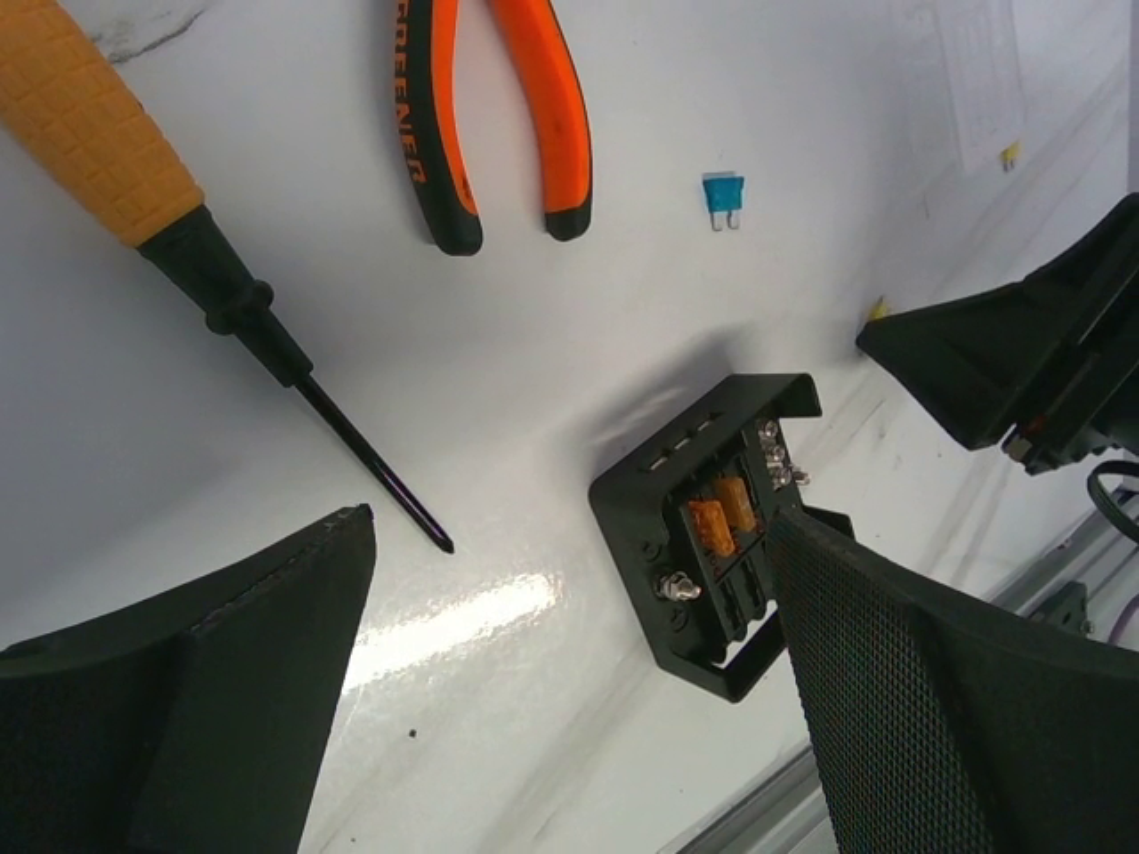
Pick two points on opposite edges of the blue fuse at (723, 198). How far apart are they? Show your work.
Real size ≈ 1.9 cm
Endpoints: (723, 173), (723, 225)
Size in the image = 225 − 173 = 52 px
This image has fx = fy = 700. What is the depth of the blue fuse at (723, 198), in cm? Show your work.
Distance from the camera = focal length × real size / size in the image = 700 × 1.9 / 52 = 25.6 cm
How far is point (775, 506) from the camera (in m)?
0.252
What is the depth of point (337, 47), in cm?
17.1
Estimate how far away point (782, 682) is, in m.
0.307
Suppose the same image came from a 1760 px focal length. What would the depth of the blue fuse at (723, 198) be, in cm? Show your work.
Distance from the camera = focal length × real size / size in the image = 1760 × 1.9 / 52 = 64.3 cm
